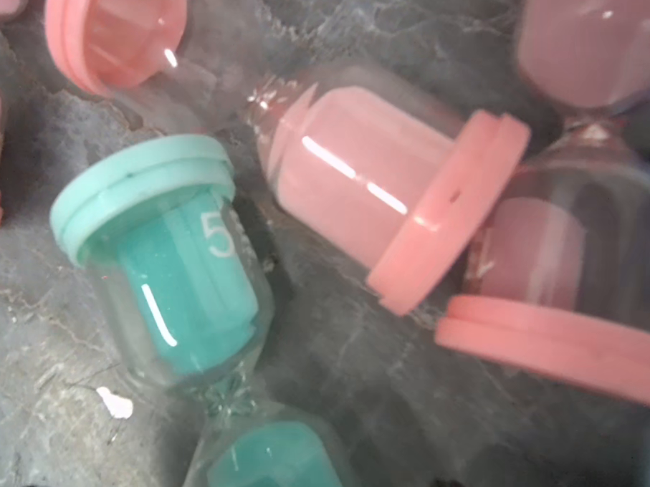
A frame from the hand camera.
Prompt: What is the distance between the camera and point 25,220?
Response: Approximately 13.1 cm

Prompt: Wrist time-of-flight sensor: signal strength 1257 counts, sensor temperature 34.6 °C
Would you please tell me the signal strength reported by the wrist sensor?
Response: 1257 counts

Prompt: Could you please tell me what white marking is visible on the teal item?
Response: The number 5

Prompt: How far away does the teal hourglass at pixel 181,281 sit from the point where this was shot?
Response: Approximately 9.7 cm

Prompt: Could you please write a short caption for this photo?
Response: Several small pink and teal hourglasses lie on a gray, veined surface.

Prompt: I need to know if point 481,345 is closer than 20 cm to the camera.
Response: Yes

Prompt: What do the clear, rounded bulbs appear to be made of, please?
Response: Glass or clear plastic

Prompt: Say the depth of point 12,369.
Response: Approximately 12.5 cm

